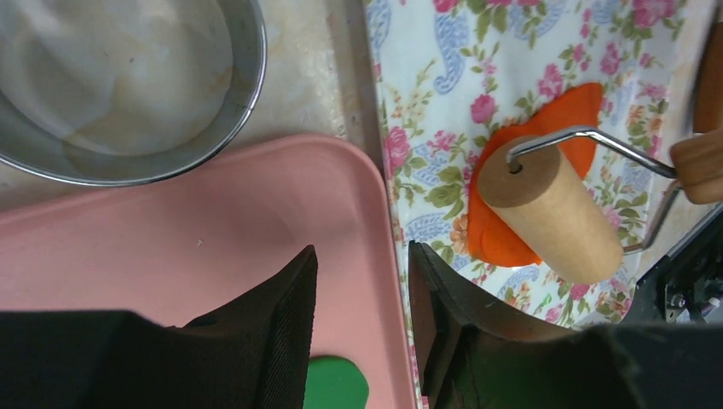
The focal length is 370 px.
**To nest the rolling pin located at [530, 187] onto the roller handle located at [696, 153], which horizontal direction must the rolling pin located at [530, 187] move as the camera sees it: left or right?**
right

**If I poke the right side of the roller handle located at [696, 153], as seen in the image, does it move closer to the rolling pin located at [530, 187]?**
yes

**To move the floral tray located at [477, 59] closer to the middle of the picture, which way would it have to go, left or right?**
left

